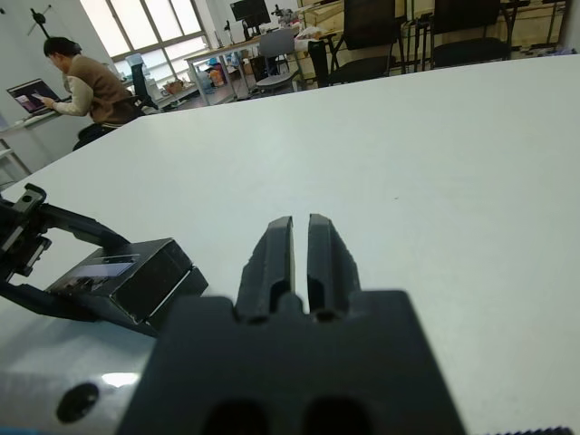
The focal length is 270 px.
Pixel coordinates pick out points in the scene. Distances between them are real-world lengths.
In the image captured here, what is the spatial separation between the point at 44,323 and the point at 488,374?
27.8 centimetres

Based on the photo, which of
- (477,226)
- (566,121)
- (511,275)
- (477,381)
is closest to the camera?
(477,381)

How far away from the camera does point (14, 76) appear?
2.40m

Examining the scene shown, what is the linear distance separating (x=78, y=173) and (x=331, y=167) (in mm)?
474

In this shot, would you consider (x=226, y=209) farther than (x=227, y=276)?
Yes

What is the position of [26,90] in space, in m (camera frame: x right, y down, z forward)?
(-2.493, -1.306, 2.352)

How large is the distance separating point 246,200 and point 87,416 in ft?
0.60

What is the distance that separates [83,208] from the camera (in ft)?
1.11

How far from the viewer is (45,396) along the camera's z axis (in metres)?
0.15

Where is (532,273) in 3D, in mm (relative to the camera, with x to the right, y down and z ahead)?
(115, 20, 132)

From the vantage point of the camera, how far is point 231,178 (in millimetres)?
298

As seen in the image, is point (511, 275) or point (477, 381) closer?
point (477, 381)

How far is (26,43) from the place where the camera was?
2.46 meters

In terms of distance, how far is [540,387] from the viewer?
0.10 metres

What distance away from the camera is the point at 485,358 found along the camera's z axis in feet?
0.36

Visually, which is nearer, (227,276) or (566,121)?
(227,276)

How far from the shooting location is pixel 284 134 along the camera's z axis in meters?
0.37

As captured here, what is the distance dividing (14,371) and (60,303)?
0.05 metres

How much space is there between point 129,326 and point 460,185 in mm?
240

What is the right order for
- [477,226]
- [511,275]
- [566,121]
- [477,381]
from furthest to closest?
[566,121], [477,226], [511,275], [477,381]

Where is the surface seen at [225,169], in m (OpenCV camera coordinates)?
(-0.089, -0.077, 0.324)

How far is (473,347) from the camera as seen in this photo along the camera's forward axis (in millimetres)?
114

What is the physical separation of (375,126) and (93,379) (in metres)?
0.34
